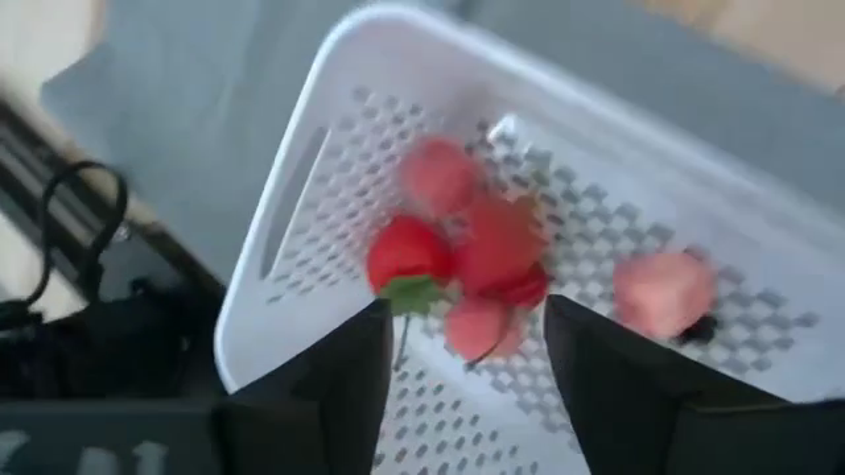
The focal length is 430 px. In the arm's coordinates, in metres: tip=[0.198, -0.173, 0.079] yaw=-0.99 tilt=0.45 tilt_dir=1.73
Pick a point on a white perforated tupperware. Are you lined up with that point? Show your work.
White perforated tupperware: at (555, 251)
Going straight down, the gripper lands at: (521, 262)
Offset right in the image ~ 0.011 m
Offset up in the image ~ 0.001 m
Image right, in the arm's axes = (cos(yaw), sin(yaw)) = (cos(-0.99), sin(-0.99)) = (0.549, -0.836)
Image up, in the arm's axes = (-sin(yaw), cos(yaw)) = (0.836, 0.549)
Move = offset right * image right + offset up * image up = 0.011 * (0.549, -0.836) + 0.001 * (0.836, 0.549) = (0.007, -0.009) m
Target = tip + move = (0.198, -0.173) + (0.007, -0.009) = (0.205, -0.182) m
Length of the move = sqrt(0.007**2 + (-0.009)**2) = 0.011 m
Lined up (within 0.02 m)? 0.011 < 0.02, so yes
